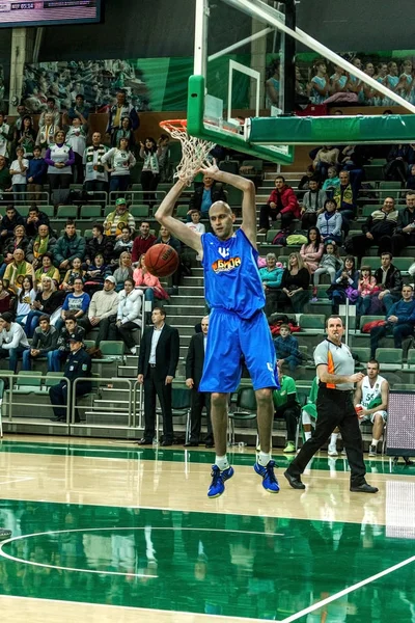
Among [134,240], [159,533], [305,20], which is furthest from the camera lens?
[305,20]

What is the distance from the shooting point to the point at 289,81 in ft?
33.8

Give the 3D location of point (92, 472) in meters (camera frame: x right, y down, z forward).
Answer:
(-1.33, 1.88, 12.74)

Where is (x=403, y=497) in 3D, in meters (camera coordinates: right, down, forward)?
(1.97, 1.87, 11.03)

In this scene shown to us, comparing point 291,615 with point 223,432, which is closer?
point 291,615

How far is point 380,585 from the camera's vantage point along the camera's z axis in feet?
22.5

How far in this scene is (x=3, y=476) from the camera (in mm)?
12422

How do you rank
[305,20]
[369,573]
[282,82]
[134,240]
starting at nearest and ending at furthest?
[369,573], [282,82], [134,240], [305,20]

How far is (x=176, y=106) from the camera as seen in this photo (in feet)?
83.4

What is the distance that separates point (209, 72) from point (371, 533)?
4.00 metres

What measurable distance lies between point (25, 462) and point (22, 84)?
1486cm

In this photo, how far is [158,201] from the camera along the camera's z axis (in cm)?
2222

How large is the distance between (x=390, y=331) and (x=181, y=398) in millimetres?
3307

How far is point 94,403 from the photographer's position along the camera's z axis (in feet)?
57.7

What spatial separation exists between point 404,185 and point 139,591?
49.9ft

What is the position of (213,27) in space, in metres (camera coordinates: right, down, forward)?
(0.05, -2.39, 9.23)

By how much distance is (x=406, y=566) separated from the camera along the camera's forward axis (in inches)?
294

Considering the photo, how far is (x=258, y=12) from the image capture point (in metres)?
9.74

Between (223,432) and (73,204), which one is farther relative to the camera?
(73,204)

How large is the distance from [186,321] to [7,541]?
36.6 ft

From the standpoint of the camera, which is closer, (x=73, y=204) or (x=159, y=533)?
(x=159, y=533)

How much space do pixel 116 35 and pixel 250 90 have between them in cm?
1748

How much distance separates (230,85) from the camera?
9453mm
